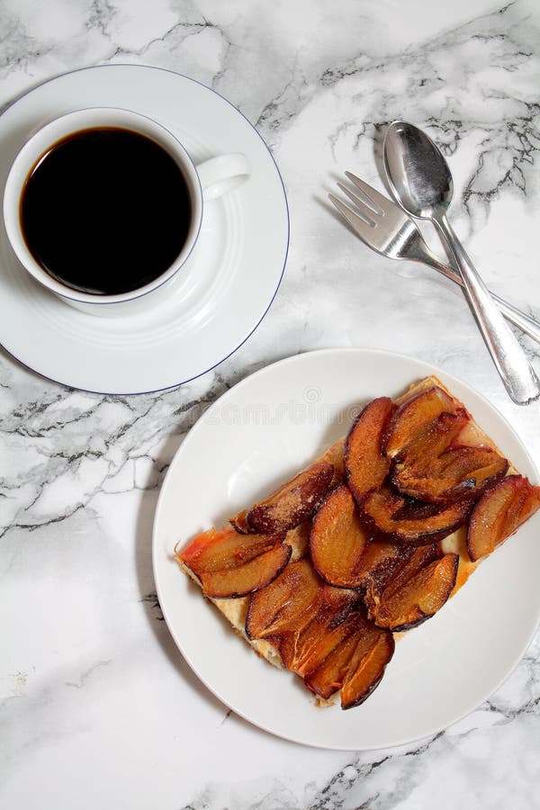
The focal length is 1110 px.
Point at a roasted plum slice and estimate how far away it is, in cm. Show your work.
Location: (410, 517)
Edges: (361, 514), (463, 521)
Apparent span = sqrt((463 - 361)**2 + (521 - 514)**2) = 102 px
Physical span ~ 4.7 cm
Distance = focal length * physical span / apparent span = 1110 * 4.7 / 102 = 51.1 cm
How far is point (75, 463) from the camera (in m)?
0.55
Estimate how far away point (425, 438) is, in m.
0.52
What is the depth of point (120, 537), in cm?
54.5
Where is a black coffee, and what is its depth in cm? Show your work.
Location: (106, 210)
Edges: (23, 229), (187, 192)
Apparent span = sqrt((187 - 23)**2 + (229 - 192)**2) = 168 px
Physical span ~ 7.3 cm
Distance = focal length * physical span / apparent span = 1110 * 7.3 / 168 = 48.2 cm
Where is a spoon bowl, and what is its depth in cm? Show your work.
Location: (408, 174)
Edges: (394, 121), (437, 214)
Apparent span = sqrt((437 - 394)**2 + (214 - 121)**2) = 102 px
Physical span ~ 5.2 cm
Distance = focal length * physical span / apparent span = 1110 * 5.2 / 102 = 56.6 cm
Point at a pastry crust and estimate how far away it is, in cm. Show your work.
Location: (303, 530)
Edges: (233, 627), (479, 427)
Apparent span = sqrt((479 - 233)**2 + (627 - 427)**2) = 317 px
Physical span ~ 14.9 cm
Distance = focal length * physical span / apparent span = 1110 * 14.9 / 317 = 52.2 cm
